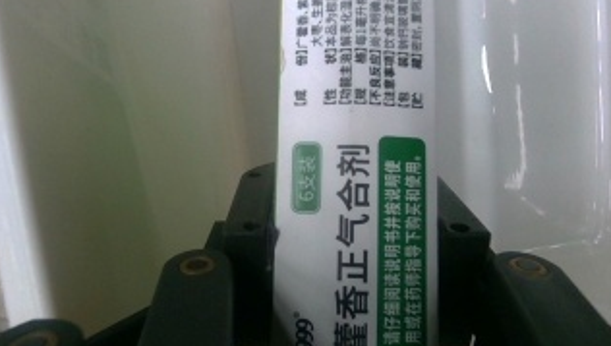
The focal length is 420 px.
Q1. Which has more distance from the camera: pixel (x=604, y=244) or the long white medicine box @ (x=356, y=188)? Return JSON.
A1. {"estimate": "pixel (x=604, y=244)"}

Q2. Using depth, how far is pixel (x=333, y=288) from the long white medicine box @ (x=356, y=188) in centimeters? Return JSON.
A2. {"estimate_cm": 1.8}

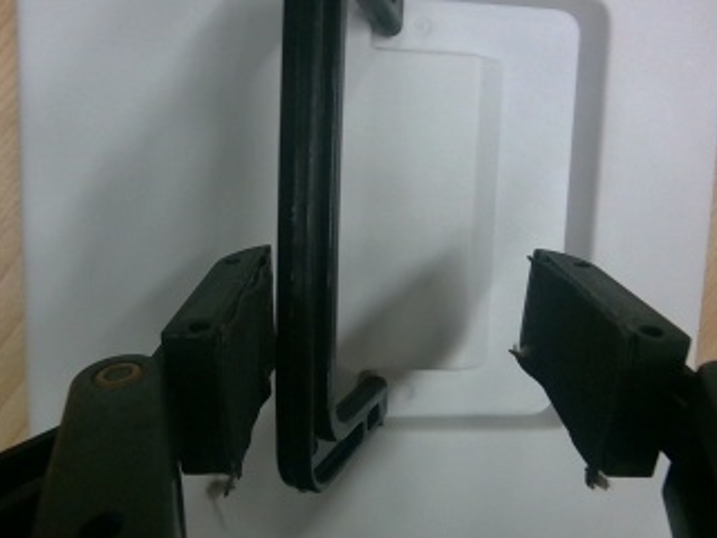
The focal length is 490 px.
Q3. Which has more distance from the camera: the handle @ (x=310, y=225) or pixel (x=254, y=48)? Return JSON.
A3. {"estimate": "pixel (x=254, y=48)"}

Q4. Using depth, how far is pixel (x=671, y=422) from pixel (x=653, y=218) in centimeters? Return JSON.
A4. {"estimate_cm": 8.8}

